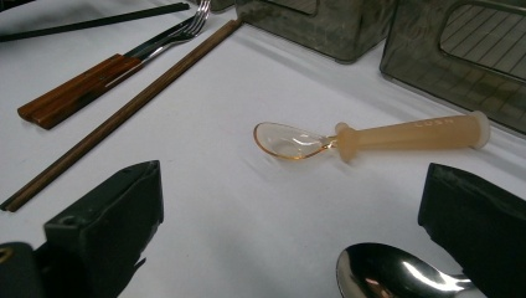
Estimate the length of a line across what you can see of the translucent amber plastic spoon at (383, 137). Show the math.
Physical size ≈ 12.9 cm
Edges: (259, 144), (489, 132)
Apparent size = √((489 − 259)² + (144 − 132)²) = 230 px
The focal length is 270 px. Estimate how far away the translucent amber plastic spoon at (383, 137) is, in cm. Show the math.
Depth = focal length × physical size / apparent size = 270 × 12.9 / 230 = 15.1 cm
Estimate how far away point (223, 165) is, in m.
0.168
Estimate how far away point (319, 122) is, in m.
0.181
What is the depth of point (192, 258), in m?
0.132
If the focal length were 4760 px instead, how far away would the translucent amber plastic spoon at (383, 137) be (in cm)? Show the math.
Depth = focal length × physical size / apparent size = 4760 × 12.9 / 230 = 267.0 cm
